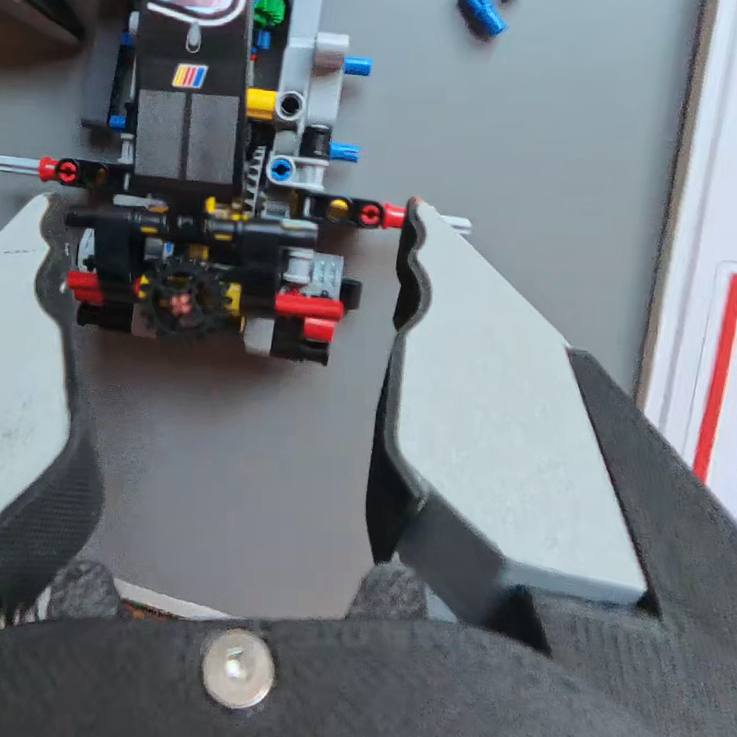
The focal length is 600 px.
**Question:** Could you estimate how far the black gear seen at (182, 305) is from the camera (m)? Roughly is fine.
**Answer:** The depth is 0.13 metres.

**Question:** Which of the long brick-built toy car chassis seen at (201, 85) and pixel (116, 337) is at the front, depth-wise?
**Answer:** I'd say the long brick-built toy car chassis seen at (201, 85).

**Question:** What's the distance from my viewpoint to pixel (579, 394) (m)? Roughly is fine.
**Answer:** Close to 0.09 metres.

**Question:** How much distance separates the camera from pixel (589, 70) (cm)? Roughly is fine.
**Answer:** About 17 centimetres from the camera.

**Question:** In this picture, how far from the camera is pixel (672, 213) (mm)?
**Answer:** Estimated at 186 millimetres.

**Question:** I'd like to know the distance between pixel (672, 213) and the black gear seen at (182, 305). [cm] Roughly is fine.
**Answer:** Somewhere around 14 centimetres.

